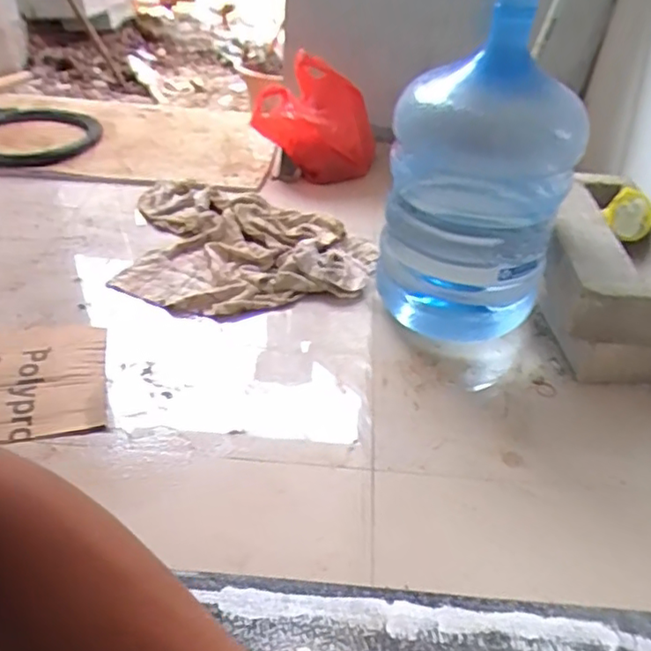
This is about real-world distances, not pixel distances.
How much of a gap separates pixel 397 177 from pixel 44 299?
1.934 feet

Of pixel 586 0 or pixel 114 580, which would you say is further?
pixel 586 0

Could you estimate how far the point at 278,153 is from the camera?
4.481ft

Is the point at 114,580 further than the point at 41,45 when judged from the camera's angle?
No

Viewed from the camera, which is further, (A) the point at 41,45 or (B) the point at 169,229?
(A) the point at 41,45

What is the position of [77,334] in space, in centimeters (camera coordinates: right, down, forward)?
(-37.5, 1.4, 94.4)

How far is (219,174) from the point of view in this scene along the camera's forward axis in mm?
1311

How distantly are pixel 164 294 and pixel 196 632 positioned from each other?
0.809m

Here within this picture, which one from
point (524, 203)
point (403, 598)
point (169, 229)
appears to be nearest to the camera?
point (403, 598)

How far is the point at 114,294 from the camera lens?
3.348 feet

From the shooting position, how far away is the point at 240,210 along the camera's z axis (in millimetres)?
1197

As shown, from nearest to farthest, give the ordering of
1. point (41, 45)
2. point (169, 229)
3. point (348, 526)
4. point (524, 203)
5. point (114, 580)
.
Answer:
point (114, 580)
point (348, 526)
point (524, 203)
point (169, 229)
point (41, 45)

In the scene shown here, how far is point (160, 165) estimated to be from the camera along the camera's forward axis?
1.383 meters

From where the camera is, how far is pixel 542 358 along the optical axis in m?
0.980

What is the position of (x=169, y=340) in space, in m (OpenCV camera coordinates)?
(-0.238, 0.023, 0.955)

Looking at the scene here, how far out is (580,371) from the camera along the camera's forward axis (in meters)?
0.912

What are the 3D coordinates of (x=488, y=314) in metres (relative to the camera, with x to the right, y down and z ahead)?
(0.248, -0.017, 0.948)

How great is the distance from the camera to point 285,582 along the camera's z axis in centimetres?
65.2

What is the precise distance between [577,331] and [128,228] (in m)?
0.791

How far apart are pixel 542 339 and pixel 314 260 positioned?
40.2 centimetres

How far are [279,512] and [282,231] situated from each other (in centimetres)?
61.2

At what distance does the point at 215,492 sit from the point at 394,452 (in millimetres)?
234

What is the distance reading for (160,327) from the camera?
38.61 inches
